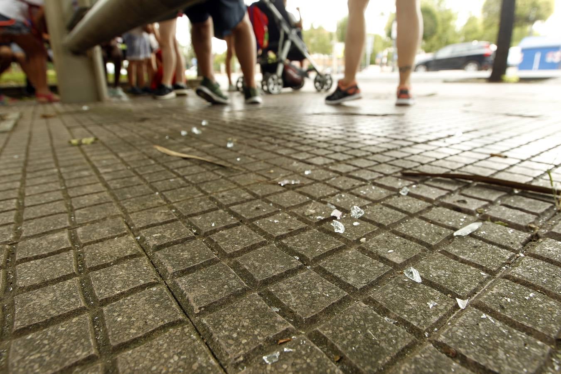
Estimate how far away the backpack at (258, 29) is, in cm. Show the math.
Opposite edges: (253, 3), (265, 48)
True span ≈ 30.0 cm
Span in the image = sqrt((265 - 253)^2 + (48 - 3)^2) = 47 px
Focal length ≈ 290 px
Depth = focal length * true span / span in the image = 290 * 30.0 / 47 = 185.1 cm
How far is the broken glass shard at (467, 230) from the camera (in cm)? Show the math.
Opposite edges: (454, 236), (482, 222)
True span ≈ 3.5 cm
Span in the image = sqrt((482 - 454)^2 + (236 - 222)^2) = 31 px
Depth = focal length * true span / span in the image = 290 * 3.5 / 31 = 32.7 cm
